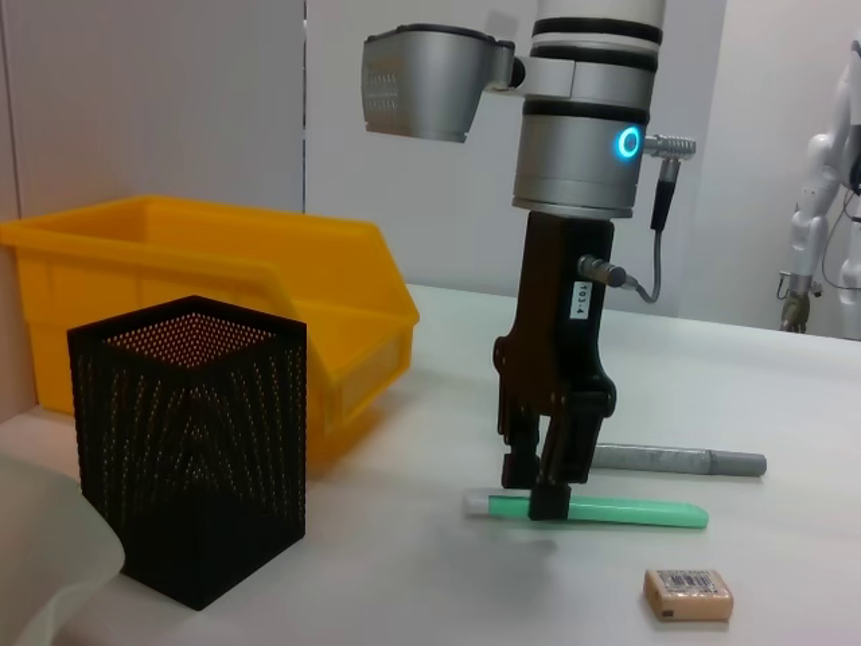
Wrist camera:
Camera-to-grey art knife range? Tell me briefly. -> About 0.484m.
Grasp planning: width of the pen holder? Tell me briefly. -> 0.098m, roughly.
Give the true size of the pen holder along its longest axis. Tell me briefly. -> Roughly 0.140m at its longest.
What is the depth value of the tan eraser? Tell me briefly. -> Roughly 0.354m from the viewpoint.
